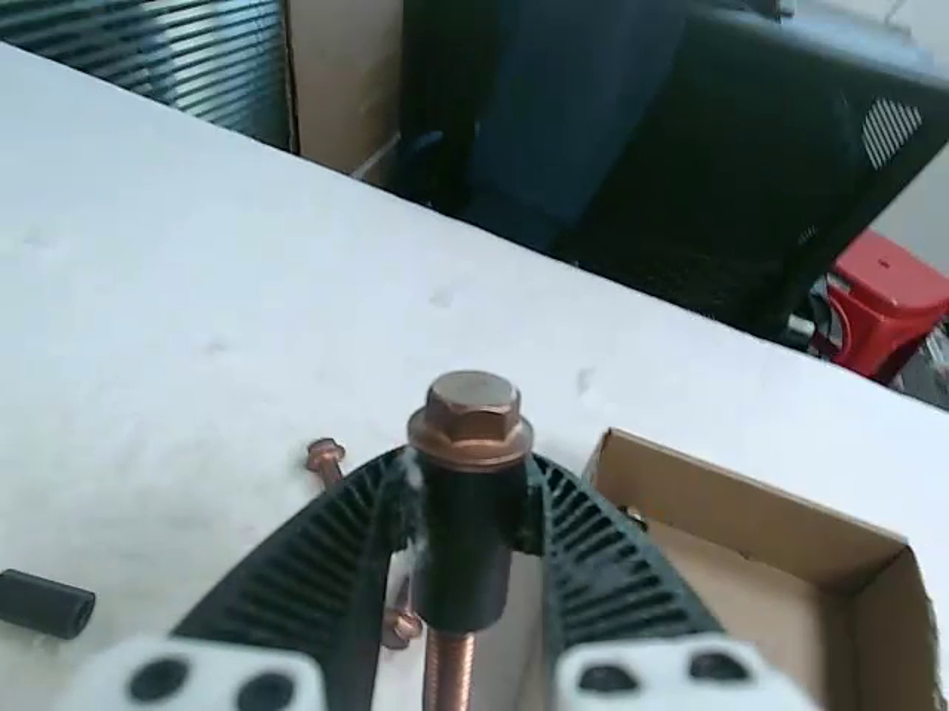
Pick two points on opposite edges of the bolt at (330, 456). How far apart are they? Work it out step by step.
True span ≈ 1.7 cm
Edge pixels: (315, 472), (341, 446)
Span in pixels = √((341 - 315)² + (472 - 446)²) = 37 px
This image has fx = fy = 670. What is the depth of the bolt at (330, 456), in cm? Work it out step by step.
Depth = focal length × true span / span in pixels = 670 × 1.7 / 37 = 30.8 cm
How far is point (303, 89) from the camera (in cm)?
126.7
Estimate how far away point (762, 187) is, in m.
0.625
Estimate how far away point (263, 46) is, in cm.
114.9
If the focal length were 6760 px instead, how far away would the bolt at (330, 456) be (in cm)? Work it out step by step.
Depth = focal length × true span / span in pixels = 6760 × 1.7 / 37 = 310.6 cm
